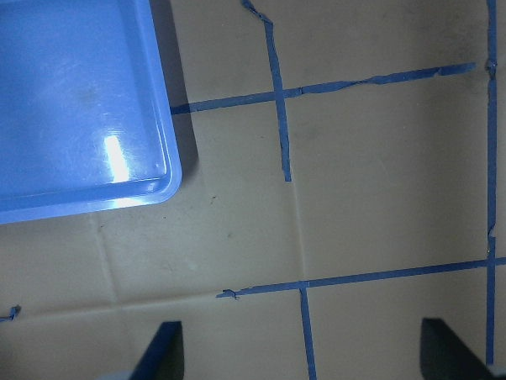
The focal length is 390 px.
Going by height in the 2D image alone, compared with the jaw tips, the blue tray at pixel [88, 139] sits higher.
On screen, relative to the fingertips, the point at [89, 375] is lower.
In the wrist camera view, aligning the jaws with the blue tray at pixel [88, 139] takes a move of 22.8 cm left and 8.7 cm up.
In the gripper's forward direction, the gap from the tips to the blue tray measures 30.7 cm.
